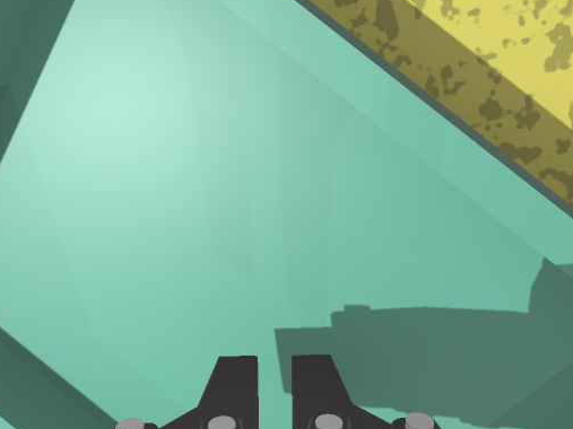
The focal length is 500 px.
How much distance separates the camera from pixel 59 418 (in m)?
0.14

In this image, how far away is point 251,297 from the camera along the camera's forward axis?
0.12m

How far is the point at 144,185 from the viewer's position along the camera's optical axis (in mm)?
119

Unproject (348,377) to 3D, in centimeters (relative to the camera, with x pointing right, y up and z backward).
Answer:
(1.5, -3.9, -12.2)

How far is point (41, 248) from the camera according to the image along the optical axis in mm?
133

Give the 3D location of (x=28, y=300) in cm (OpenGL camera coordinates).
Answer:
(-7.3, -2.4, -14.1)

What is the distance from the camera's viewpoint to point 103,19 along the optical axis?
10.7 centimetres

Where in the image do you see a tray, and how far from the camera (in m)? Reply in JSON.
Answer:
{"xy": [239, 218], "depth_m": 0.115}

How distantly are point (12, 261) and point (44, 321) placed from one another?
19 mm

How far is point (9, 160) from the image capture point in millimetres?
126

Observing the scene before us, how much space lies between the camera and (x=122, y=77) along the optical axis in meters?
0.11

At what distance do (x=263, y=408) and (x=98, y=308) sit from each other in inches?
2.02

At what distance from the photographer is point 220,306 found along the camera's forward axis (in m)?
0.12
